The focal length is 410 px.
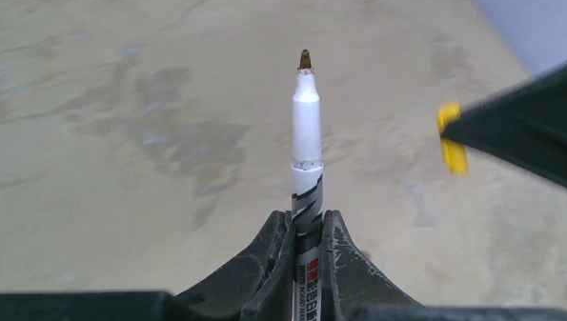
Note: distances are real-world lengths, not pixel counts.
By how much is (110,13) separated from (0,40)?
100 mm

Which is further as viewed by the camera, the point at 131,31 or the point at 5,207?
the point at 131,31

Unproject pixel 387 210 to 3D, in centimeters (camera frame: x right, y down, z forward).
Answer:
(11.7, 5.6, 45.0)

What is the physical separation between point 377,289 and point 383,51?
51.3cm

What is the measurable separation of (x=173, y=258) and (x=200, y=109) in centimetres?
15.3

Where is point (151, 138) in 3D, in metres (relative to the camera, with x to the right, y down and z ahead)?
(-0.124, -0.021, 0.410)

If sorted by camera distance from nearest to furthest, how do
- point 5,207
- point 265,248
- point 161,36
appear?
point 265,248 → point 5,207 → point 161,36

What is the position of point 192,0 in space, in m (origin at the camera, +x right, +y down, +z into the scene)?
(-0.105, -0.187, 0.489)

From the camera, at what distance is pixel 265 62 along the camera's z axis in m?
0.484

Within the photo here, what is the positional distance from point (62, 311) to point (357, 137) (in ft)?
1.495

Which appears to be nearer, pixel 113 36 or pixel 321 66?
pixel 113 36

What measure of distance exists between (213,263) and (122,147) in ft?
0.450

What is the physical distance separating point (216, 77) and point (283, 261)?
37.9 cm

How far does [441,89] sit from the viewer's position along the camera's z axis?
1.809 ft

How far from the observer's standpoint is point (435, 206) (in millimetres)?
471

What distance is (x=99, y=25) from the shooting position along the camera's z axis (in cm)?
44.3

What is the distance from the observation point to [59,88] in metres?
0.405

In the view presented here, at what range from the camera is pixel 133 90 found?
1.392 ft

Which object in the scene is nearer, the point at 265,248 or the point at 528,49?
the point at 265,248

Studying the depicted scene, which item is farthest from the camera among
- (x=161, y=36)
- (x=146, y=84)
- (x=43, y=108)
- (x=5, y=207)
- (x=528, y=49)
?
(x=528, y=49)

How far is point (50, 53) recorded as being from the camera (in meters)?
0.416

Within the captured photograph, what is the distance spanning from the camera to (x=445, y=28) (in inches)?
23.96

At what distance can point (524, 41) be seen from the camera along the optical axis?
644 mm
